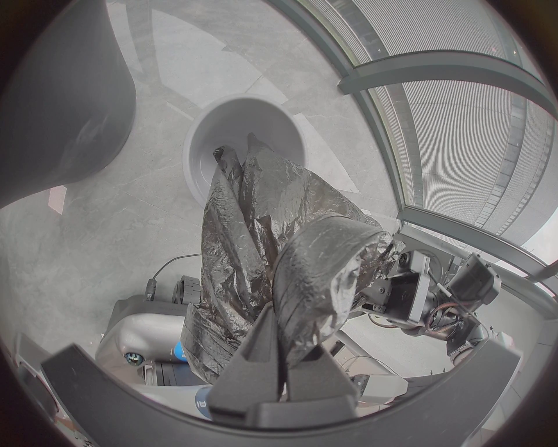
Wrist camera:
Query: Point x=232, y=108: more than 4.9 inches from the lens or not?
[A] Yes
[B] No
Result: [A]
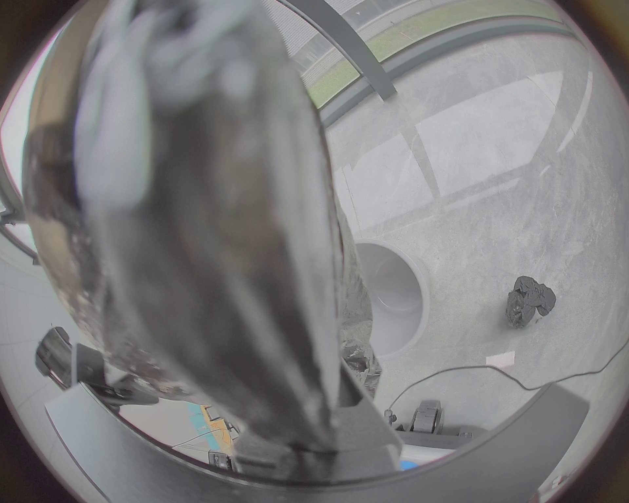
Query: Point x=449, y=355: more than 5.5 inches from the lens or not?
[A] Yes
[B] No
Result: [A]
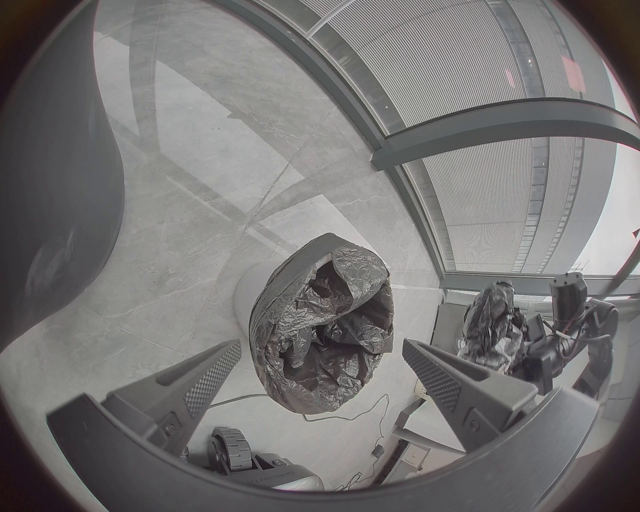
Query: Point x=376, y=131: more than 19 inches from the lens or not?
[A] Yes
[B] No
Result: [A]
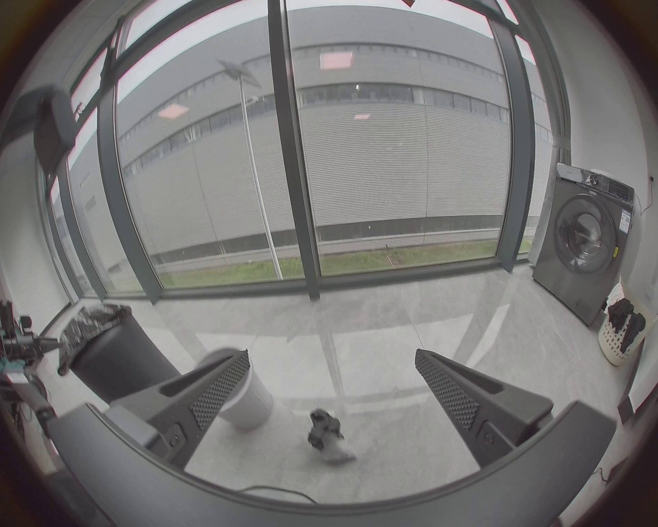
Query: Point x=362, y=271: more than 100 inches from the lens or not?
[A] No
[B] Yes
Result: [A]
